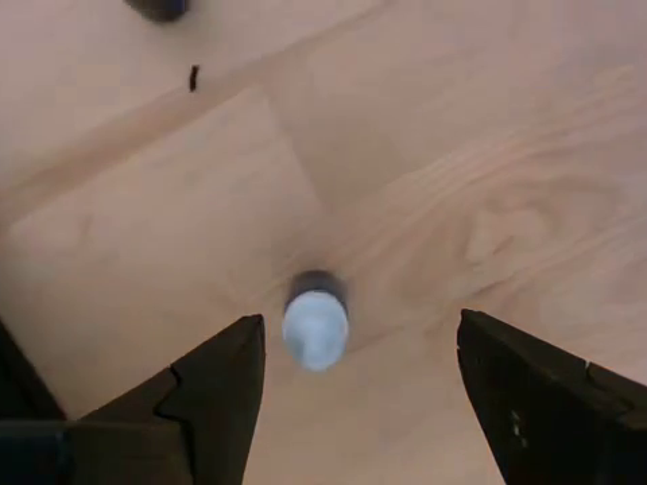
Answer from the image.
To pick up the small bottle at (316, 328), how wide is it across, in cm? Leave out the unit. 2
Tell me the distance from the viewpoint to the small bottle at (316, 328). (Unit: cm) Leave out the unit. 12
